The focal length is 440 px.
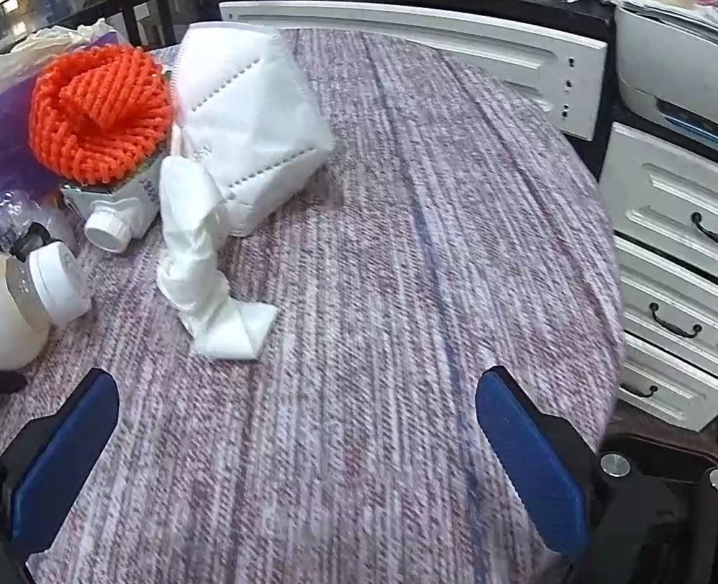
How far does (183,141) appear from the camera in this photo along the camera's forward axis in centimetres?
23.0

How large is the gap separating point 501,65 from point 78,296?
1.971ft

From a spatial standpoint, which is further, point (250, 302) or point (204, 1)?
point (204, 1)

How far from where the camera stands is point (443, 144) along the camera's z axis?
0.296 metres

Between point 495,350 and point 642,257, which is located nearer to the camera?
point 495,350

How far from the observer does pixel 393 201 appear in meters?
0.256

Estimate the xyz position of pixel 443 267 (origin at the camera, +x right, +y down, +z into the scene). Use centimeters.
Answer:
(4.2, -1.2, 21.8)

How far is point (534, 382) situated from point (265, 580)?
0.127m

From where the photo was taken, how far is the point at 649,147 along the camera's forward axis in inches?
19.43

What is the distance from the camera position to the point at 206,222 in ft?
0.563

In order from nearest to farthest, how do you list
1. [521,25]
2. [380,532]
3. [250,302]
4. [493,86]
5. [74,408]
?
[74,408]
[380,532]
[250,302]
[493,86]
[521,25]

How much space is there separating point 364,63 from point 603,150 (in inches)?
14.94

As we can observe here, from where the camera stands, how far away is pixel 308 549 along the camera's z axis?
0.133 metres

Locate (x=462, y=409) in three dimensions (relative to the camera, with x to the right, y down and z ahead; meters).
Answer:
(0.041, 0.046, 0.167)

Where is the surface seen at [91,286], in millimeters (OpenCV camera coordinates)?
(-154, 0, 224)

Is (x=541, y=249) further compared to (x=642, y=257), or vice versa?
(x=642, y=257)

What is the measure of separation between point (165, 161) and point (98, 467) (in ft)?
0.467

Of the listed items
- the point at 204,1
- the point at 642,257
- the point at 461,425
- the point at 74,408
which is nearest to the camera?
the point at 74,408

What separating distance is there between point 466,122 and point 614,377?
224mm

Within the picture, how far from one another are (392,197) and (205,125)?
116 millimetres

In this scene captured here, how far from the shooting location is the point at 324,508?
144mm

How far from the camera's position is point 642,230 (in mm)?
581

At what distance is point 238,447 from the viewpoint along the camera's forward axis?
0.161 metres
